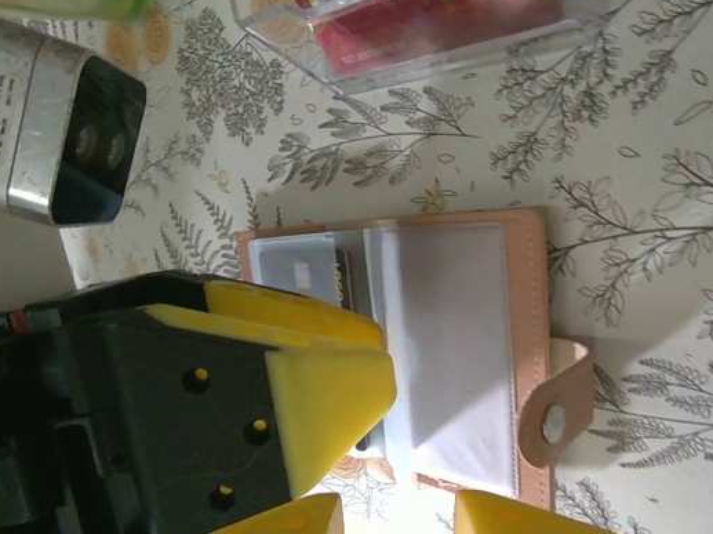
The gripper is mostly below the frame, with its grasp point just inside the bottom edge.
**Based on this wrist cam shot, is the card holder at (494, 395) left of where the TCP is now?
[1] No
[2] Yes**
1

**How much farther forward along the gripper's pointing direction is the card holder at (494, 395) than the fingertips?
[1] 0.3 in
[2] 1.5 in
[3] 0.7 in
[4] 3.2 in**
4

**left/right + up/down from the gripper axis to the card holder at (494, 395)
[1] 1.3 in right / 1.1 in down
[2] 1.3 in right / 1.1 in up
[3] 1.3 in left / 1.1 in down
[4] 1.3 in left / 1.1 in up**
1

